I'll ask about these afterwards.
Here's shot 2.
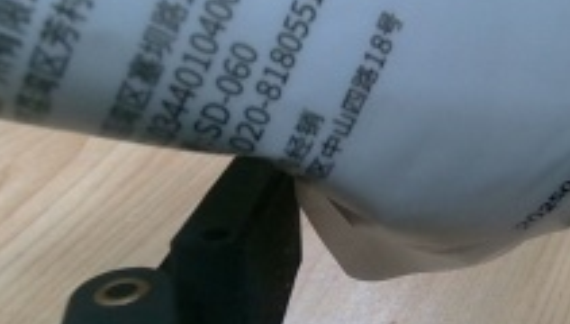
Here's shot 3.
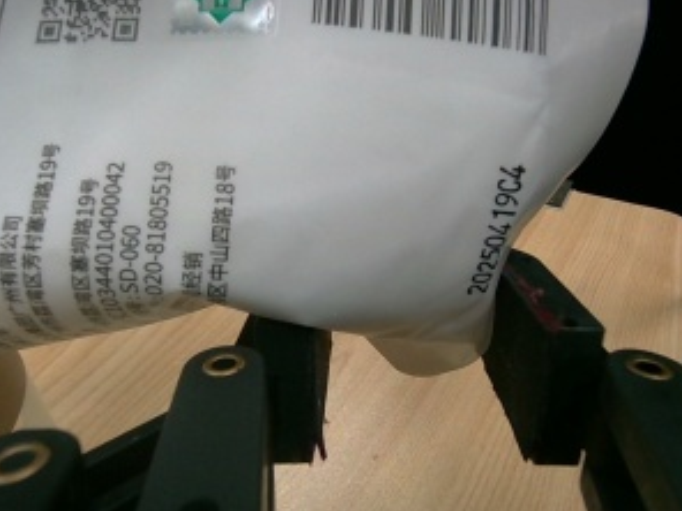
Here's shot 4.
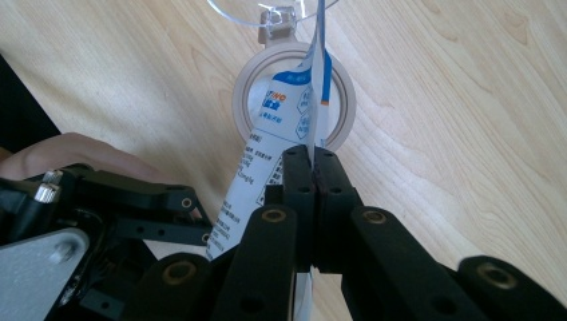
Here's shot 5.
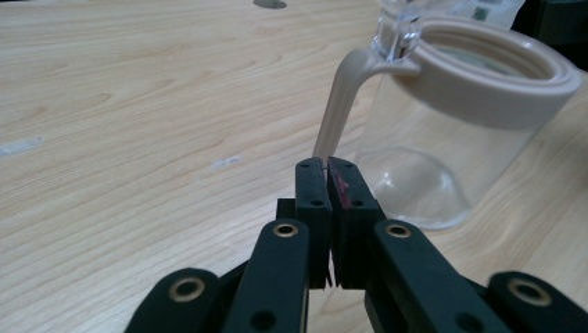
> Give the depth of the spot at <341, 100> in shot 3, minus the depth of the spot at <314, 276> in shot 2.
-0.116 metres.
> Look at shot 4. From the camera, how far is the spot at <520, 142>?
0.299 metres.
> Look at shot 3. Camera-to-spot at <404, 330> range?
0.079 metres.
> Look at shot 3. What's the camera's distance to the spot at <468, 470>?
0.179 metres.
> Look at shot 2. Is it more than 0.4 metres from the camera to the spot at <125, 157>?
No.
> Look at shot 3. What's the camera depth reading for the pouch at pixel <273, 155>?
0.063 metres.
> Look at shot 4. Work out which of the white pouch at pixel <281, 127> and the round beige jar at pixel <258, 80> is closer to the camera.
The white pouch.
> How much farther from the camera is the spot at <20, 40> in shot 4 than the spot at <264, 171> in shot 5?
0.060 metres.
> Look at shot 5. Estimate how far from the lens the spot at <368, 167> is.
0.174 metres.
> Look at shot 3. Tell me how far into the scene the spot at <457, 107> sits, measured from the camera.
0.067 metres.
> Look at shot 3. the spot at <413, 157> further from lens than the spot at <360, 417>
No.
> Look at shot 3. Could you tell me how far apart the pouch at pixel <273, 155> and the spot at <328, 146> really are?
0.007 metres.
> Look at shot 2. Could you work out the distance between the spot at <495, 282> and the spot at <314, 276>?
0.055 metres.
